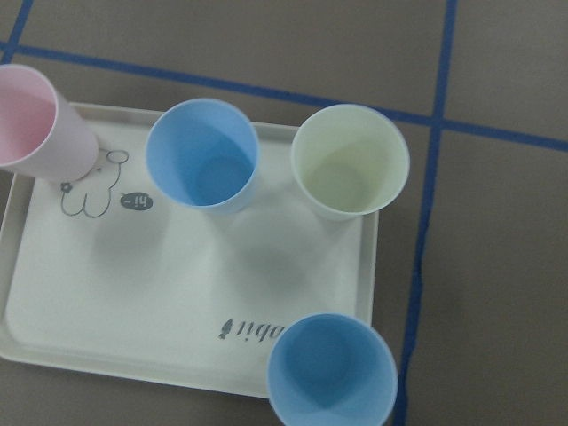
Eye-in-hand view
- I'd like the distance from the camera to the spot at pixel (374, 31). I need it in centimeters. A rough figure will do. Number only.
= 38
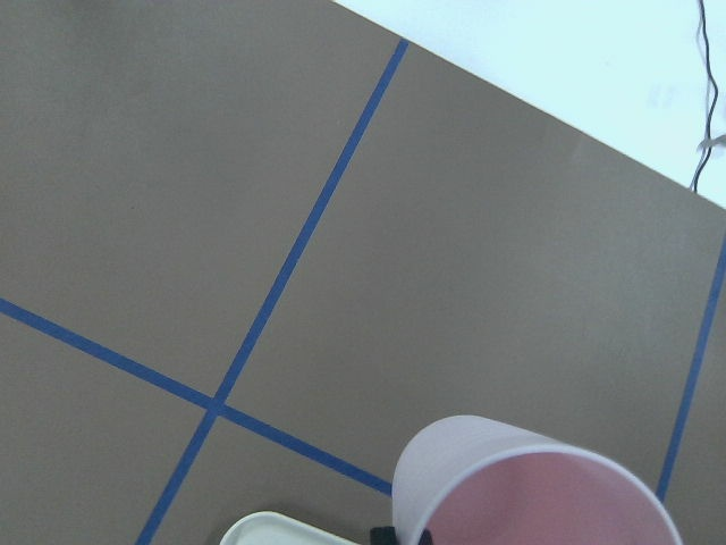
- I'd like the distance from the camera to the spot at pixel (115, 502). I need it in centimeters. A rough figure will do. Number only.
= 41
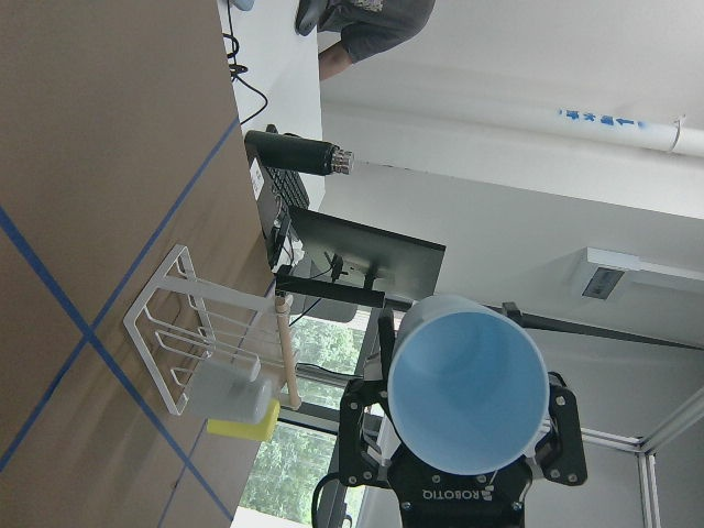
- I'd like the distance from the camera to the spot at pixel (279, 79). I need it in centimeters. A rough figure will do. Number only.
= 119
